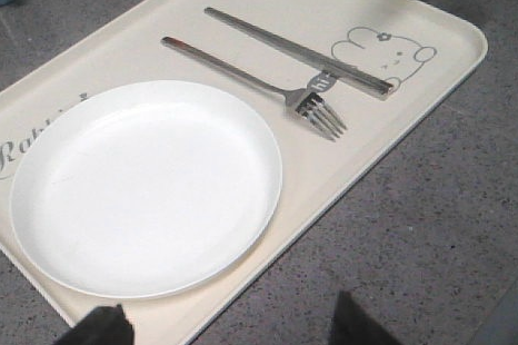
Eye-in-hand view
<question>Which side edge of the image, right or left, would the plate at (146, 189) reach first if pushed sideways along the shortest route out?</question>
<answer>left</answer>
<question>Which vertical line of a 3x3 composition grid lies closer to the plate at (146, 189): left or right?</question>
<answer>left</answer>
